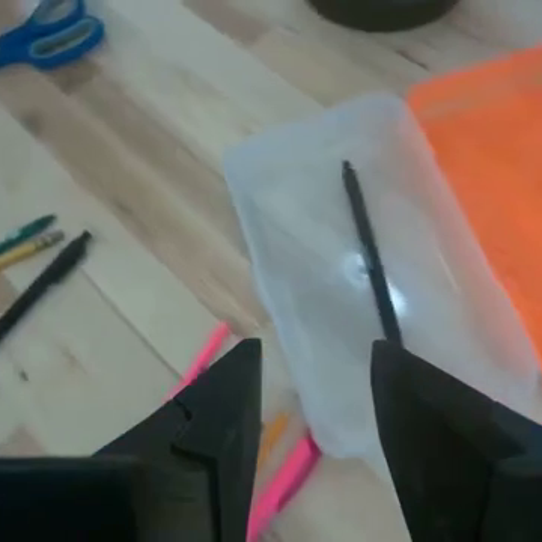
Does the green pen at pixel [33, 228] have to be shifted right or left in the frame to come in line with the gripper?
Right
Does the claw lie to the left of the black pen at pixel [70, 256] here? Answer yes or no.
No
